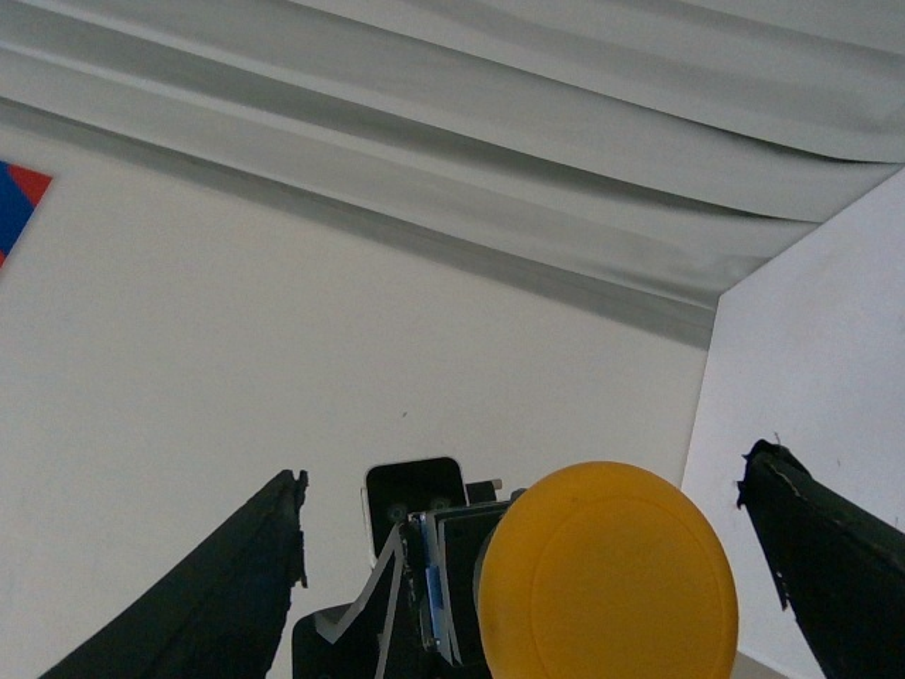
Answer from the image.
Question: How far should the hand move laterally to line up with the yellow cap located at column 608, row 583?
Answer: Around 12 mm to the right.

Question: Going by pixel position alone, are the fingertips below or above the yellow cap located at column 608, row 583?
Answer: The fingertips appear above the yellow cap located at column 608, row 583 in the picture.

